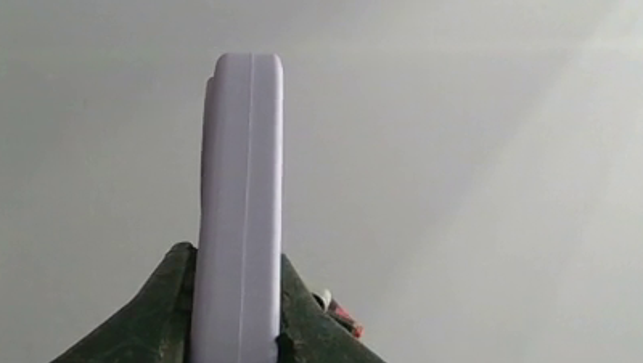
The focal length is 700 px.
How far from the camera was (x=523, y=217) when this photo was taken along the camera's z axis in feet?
2.656

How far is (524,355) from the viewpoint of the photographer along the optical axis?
791mm

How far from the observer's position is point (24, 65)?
745mm

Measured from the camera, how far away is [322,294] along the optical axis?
76.4 centimetres

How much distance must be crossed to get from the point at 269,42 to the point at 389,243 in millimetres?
265

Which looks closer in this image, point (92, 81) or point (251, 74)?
point (251, 74)

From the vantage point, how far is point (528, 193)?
2.671 ft

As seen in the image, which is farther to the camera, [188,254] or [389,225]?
[389,225]

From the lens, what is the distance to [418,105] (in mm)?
811

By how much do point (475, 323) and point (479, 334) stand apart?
13 mm

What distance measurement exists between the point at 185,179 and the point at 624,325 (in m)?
0.515

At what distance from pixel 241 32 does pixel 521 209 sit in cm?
37.4

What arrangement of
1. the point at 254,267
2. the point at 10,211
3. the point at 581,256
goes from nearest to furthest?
the point at 254,267, the point at 10,211, the point at 581,256

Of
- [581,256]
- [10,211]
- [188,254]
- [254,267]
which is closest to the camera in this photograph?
[254,267]

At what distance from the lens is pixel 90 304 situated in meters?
0.729

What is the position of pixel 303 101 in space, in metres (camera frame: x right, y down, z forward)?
(-0.023, -0.090, 0.788)

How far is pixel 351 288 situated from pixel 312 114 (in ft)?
0.650

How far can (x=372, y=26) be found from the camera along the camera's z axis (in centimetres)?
81.6

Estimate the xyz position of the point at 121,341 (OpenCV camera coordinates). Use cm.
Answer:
(-2.7, 2.2, 9.1)

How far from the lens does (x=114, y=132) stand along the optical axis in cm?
75.6

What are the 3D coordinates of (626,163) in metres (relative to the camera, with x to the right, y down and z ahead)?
(0.344, -0.021, 0.836)

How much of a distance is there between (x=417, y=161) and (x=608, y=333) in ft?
0.931

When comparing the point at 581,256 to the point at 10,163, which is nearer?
the point at 10,163
